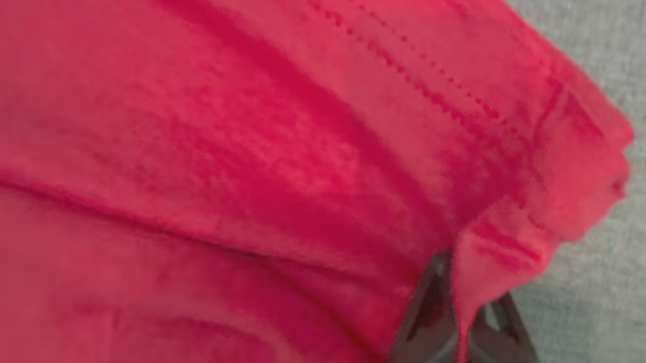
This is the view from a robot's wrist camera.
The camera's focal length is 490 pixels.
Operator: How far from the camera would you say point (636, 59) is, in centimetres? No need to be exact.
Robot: 8
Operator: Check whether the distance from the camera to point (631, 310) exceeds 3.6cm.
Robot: yes
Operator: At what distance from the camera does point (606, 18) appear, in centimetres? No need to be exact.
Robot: 8
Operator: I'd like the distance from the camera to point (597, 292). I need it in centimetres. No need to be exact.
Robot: 9
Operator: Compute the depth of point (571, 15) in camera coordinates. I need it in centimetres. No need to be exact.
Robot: 8
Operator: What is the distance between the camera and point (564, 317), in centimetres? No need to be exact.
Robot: 9
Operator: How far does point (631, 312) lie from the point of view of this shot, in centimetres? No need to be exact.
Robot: 9
